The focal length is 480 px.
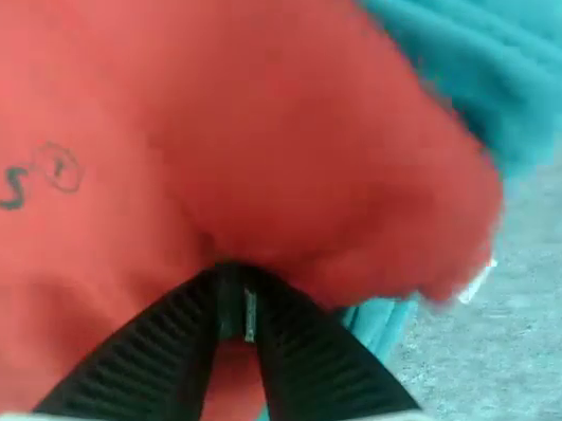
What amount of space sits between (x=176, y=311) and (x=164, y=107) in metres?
0.056

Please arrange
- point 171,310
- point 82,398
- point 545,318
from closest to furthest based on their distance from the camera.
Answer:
point 82,398 → point 171,310 → point 545,318

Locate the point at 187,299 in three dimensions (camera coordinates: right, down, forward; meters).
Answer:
(-0.023, 0.022, 0.118)

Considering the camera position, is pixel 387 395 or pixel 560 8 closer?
pixel 387 395

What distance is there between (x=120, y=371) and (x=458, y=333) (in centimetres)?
13.1

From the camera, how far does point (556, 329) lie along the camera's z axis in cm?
17.6

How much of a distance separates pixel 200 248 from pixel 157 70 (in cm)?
5.2

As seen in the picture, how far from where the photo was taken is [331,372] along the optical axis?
0.092m

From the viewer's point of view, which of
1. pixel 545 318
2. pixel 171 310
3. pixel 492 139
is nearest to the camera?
pixel 171 310

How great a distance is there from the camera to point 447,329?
0.178 meters

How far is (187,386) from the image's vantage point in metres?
0.095

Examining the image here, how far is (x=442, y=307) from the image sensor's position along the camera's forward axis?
0.571 feet

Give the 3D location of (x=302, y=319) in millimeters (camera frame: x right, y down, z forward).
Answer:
(5, 25, 110)

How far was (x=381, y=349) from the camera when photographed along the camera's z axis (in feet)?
0.602

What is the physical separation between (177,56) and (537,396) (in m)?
0.184

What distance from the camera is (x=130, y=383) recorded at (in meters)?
0.088

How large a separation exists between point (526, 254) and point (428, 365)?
2.26 inches

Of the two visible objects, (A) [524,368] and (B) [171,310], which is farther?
(A) [524,368]

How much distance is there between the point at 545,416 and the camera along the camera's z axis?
0.641 ft

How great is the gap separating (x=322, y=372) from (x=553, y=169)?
105 millimetres

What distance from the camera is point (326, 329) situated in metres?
0.106

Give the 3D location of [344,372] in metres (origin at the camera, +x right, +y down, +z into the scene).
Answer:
(0.012, 0.031, 0.092)
